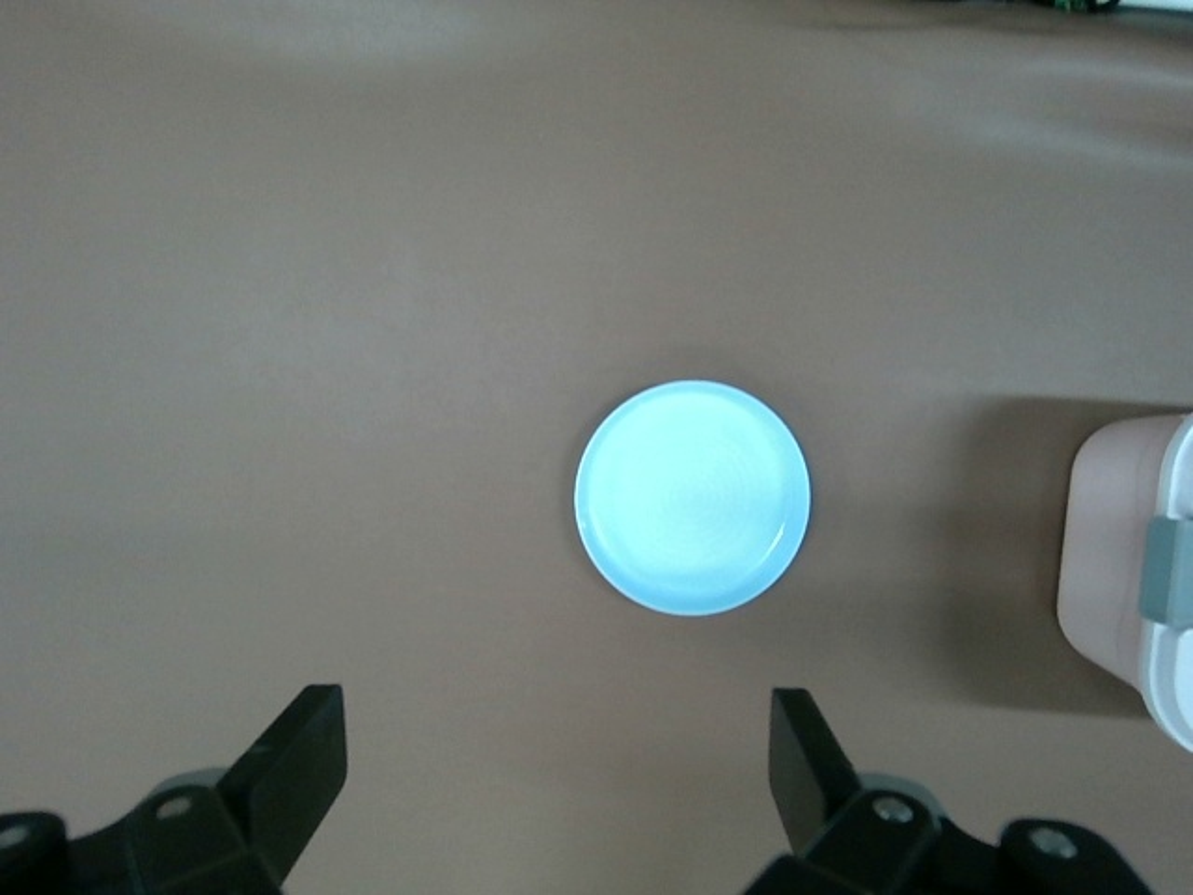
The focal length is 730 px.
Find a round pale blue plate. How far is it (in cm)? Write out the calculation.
Position in the image: (694, 489)
Edges: (575, 497), (809, 497)
Span in pixels = 809 - 575 = 234 px
Physical span ~ 18.7 cm
Distance from the camera = focal length * physical span / span in pixels = 730 * 18.7 / 234 = 58.3 cm
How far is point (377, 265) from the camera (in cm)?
58.6
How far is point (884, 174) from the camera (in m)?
0.576
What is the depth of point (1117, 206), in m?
0.573
